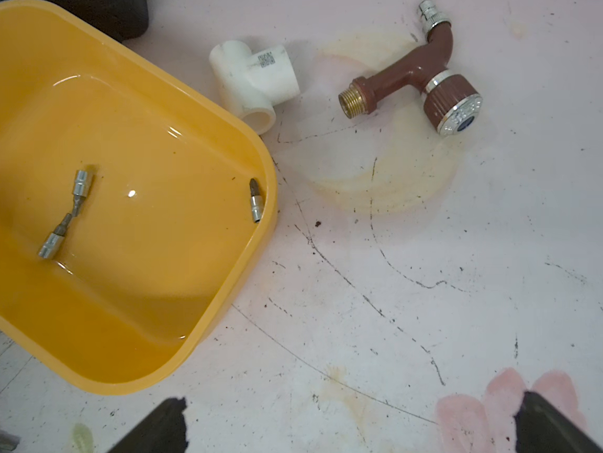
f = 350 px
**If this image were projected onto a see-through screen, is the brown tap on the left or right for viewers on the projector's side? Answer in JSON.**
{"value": "right"}

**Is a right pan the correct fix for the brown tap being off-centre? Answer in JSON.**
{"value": "yes"}

